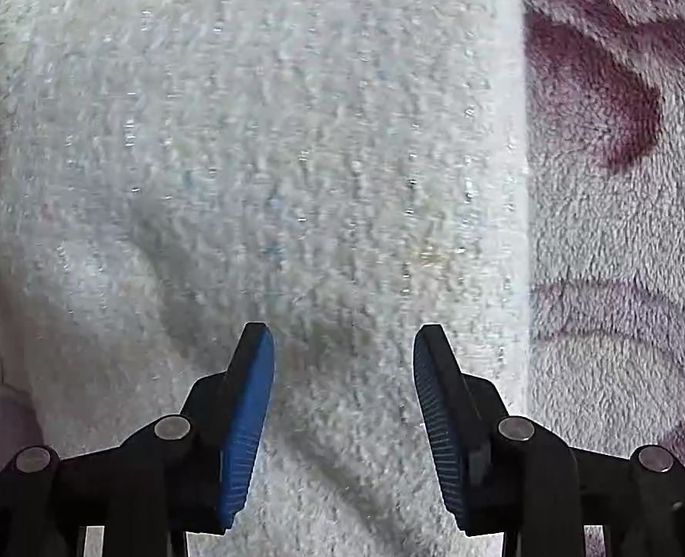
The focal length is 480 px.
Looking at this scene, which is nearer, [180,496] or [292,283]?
[180,496]

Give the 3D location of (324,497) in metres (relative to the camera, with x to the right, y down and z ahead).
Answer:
(-0.006, 0.074, 0.148)

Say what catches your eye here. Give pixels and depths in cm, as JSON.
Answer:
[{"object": "white fuzzy garment", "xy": [253, 60], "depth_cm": 13.6}]

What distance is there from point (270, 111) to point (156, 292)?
72 mm

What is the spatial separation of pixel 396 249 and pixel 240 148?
0.184 feet

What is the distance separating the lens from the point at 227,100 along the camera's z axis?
0.452 feet

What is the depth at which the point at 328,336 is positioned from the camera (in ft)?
0.464

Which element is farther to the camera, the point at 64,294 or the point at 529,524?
the point at 64,294

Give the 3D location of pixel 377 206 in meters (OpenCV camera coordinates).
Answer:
(0.010, -0.020, 0.134)

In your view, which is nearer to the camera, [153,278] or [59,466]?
[59,466]

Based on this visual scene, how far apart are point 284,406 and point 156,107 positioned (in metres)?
0.105

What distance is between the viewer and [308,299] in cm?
14.1

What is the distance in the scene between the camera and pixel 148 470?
0.072 m

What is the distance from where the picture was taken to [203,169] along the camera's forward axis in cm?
14.1

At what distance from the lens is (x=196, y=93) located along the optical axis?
139 millimetres

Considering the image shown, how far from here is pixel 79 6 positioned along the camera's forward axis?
148 mm

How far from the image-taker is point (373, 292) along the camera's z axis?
0.137 metres

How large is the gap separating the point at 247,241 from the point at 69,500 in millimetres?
93
